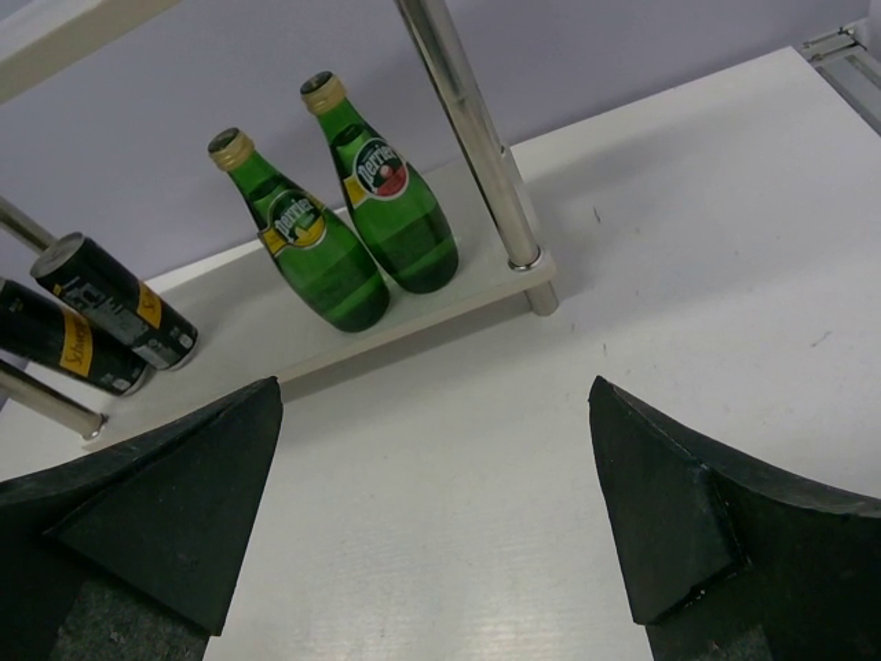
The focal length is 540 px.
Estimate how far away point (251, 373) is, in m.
0.49
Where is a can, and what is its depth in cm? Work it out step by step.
Position in the image: (75, 269)
Edges: (100, 326), (135, 277)
Apparent size = √((135 - 100)² + (326 - 277)²) = 60 px
Actual size ≈ 5.3 cm
Distance = focal length × actual size / apparent size = 540 × 5.3 / 60 = 47.7 cm
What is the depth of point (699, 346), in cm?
41.0
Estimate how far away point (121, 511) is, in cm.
8.0
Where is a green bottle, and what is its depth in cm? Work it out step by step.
Position in the image: (399, 219)
Edges: (308, 82), (444, 286)
Apparent size = √((444 - 308)² + (286 - 82)²) = 245 px
Actual size ≈ 18.7 cm
Distance = focal length × actual size / apparent size = 540 × 18.7 / 245 = 41.2 cm
